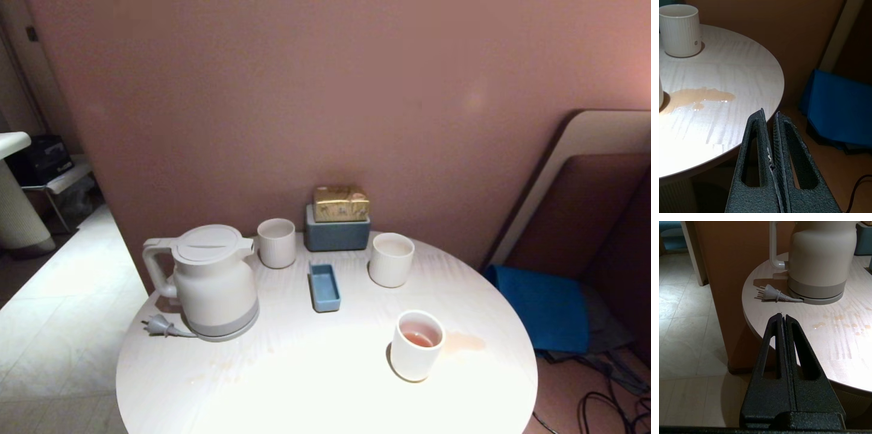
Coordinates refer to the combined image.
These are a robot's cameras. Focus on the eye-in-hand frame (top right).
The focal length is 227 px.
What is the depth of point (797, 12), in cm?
73.2
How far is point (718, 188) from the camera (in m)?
1.01
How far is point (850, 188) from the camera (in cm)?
65.7
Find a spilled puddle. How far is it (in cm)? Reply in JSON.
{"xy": [700, 96], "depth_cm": 42.8}
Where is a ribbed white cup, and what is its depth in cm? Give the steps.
Location: (679, 30)
Edges: (660, 33), (700, 27)
Size in the image = √((700 − 660)² + (33 − 27)²) = 40 px
Real size ≈ 9.0 cm
Depth = focal length × real size ÷ size in the image = 227 × 9.0 ÷ 40 = 51.1 cm
